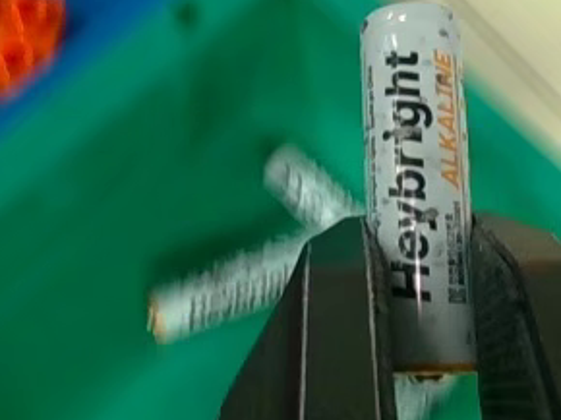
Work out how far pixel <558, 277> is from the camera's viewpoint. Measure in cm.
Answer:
Around 7.4 centimetres.
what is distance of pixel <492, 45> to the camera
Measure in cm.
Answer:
Close to 24.5 centimetres.
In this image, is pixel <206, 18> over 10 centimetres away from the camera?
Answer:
yes
